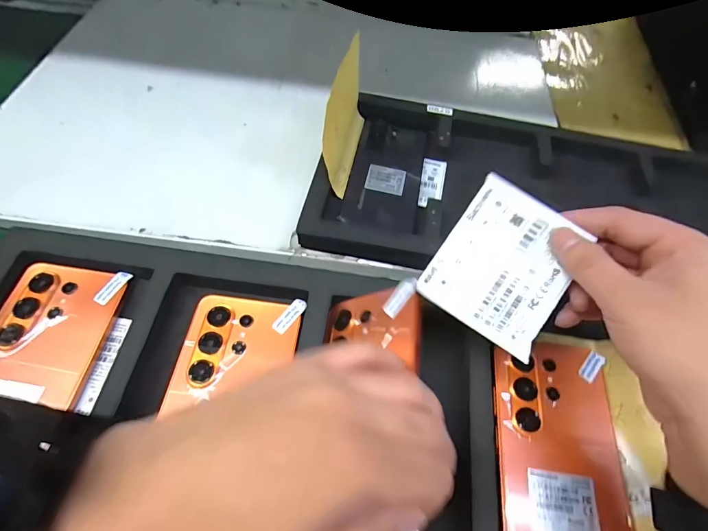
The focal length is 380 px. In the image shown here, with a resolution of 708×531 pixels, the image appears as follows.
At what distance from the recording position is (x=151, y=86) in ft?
1.635

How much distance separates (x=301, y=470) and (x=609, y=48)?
2.643ft

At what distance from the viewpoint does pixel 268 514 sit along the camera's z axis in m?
0.130

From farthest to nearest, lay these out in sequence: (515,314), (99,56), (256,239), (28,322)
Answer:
(99,56)
(256,239)
(28,322)
(515,314)

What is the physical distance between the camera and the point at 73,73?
19.65 inches

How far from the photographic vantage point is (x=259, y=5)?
62.7cm

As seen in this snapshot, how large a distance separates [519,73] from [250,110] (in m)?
0.403

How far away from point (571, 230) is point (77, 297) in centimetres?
33.7

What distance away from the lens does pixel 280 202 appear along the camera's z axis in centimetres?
41.4

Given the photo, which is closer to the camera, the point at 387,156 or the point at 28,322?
the point at 28,322

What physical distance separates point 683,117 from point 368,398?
68.6 cm

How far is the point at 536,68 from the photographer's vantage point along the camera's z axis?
1.921 feet

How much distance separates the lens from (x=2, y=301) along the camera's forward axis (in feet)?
0.892

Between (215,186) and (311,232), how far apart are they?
0.453 feet

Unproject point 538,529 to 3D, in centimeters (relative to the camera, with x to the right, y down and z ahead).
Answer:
(10.9, 15.6, 22.6)

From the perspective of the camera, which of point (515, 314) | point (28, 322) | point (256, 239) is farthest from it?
point (256, 239)

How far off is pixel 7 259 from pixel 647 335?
405mm

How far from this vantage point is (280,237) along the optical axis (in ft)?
1.276

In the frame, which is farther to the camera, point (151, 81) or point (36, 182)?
point (151, 81)

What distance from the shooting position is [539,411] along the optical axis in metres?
0.258

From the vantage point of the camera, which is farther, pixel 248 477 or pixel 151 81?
pixel 151 81

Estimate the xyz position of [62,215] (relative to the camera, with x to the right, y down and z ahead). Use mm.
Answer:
(-307, -53, 402)

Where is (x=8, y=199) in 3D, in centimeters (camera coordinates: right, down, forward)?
(-35.7, -6.8, 39.5)
